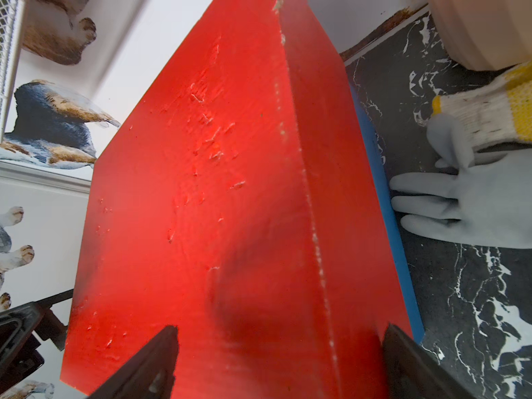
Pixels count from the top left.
How far ahead of the fingertips, along the approach axis, is the grey rubber glove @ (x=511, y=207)?
A) 0.119 meters B) 0.381 meters C) 0.213 meters
Answer: A)
Where does the grey rubber glove sit laterally compared with the fingertips?
A) 0.202 meters left B) 0.202 meters right
Answer: B)
